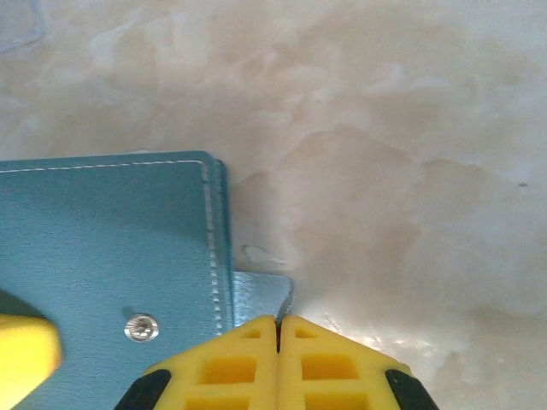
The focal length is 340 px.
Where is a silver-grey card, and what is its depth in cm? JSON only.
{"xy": [261, 292], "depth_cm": 12.5}
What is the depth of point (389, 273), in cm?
11.3
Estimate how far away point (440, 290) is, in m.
0.109
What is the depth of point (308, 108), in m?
0.114
